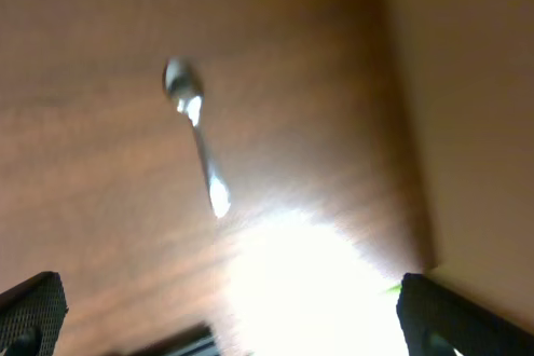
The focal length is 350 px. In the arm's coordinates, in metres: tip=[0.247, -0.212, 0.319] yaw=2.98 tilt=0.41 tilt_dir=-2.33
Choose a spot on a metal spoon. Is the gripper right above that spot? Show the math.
Metal spoon: pixel (181, 81)
Where the gripper would land: (161, 166)
Error right in the image ~ 0.023 m
Error up in the image ~ 0.099 m
Image right, in the arm's axes = (cos(yaw), sin(yaw)) = (cos(2.98), sin(2.98)) = (-0.987, 0.161)
Image up, in the arm's axes = (-sin(yaw), cos(yaw)) = (-0.161, -0.987)
Move = error right * image right + error up * image up = 0.023 * (-0.987, 0.161) + 0.099 * (-0.161, -0.987) = (-0.039, -0.094) m
Target = tip + move = (0.247, -0.212) + (-0.039, -0.094) = (0.208, -0.306) m
Distance to move = sqrt((-0.039)**2 + (-0.094)**2) = 0.102 m
Lined up (within 0.02 m)? 0.102 >= 0.02, so no
